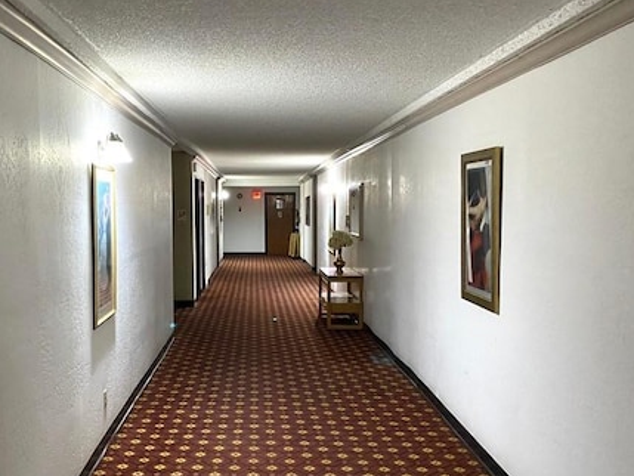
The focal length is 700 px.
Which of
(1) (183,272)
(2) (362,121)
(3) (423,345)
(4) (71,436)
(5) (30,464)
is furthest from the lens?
(1) (183,272)

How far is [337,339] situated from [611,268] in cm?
582

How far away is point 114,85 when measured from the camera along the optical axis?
4.56m

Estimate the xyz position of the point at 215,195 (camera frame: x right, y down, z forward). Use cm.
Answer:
(-246, -101, 1678)

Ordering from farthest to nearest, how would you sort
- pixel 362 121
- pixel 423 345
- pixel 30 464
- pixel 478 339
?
pixel 362 121, pixel 423 345, pixel 478 339, pixel 30 464

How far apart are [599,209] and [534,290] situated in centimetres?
81

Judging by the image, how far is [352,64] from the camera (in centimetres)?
434

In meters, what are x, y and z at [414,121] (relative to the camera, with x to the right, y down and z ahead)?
(0.84, -1.00, 6.24)

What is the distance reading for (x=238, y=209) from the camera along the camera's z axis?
903 inches

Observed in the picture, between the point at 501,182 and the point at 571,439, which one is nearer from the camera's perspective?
the point at 571,439

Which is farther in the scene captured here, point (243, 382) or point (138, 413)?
point (243, 382)

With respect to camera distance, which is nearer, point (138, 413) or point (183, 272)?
point (138, 413)

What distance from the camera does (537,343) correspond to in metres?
3.68

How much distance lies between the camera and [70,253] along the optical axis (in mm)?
3687

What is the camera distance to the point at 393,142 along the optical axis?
24.3 feet

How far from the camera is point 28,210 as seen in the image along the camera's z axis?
2983mm

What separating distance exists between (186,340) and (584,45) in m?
6.16

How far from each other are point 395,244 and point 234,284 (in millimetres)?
7327

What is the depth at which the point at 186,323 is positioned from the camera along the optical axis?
953cm

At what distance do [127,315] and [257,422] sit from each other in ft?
4.40

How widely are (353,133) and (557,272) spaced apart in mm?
5321

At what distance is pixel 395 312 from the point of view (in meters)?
7.39

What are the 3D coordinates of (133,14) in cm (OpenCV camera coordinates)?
(-81, -99, 309)
